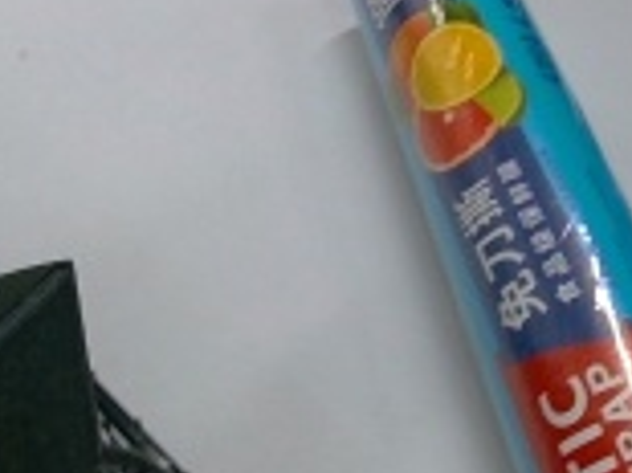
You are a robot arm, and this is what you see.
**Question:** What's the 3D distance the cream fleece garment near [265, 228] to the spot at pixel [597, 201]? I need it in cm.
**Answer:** Not in frame

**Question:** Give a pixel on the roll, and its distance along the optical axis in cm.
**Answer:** [597, 356], 22.1 centimeters

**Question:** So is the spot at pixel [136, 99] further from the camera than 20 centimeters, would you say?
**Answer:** Yes

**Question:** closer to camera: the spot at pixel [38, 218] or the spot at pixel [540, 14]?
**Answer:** spot at pixel [38, 218]

